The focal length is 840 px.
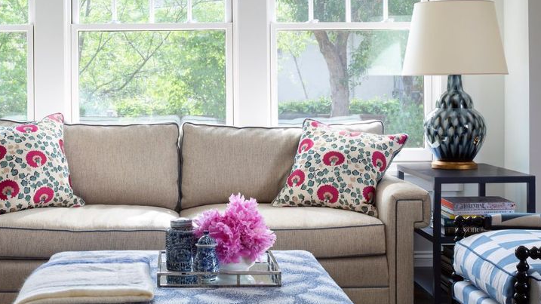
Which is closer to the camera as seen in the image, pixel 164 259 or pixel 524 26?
pixel 164 259

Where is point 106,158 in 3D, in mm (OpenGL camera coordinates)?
(-854, -35, -4331)

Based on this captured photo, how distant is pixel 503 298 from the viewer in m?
2.86

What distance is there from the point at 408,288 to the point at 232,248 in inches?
54.3

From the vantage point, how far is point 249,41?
485cm

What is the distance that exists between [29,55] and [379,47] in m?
2.05

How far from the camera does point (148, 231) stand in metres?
3.76

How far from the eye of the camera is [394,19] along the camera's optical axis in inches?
197

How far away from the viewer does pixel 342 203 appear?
162 inches

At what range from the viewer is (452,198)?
4314 millimetres

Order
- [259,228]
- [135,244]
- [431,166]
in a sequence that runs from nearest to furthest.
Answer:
[259,228]
[135,244]
[431,166]

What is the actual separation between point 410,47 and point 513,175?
841 millimetres

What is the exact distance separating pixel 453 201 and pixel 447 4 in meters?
1.00

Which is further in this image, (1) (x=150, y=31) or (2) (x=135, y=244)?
(1) (x=150, y=31)

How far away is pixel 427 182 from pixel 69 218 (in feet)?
7.42

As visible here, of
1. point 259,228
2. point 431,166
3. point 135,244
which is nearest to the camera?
point 259,228

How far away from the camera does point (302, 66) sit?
4.96 meters

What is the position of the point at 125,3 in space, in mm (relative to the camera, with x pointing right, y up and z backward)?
(-844, 868, -4850)

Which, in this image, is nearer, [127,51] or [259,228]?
[259,228]

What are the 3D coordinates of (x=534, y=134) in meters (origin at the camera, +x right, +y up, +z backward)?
(1.43, 0.09, -4.71)

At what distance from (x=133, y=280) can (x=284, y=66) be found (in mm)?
2498

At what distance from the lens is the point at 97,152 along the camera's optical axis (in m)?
4.34

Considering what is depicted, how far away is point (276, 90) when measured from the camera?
4.94 m
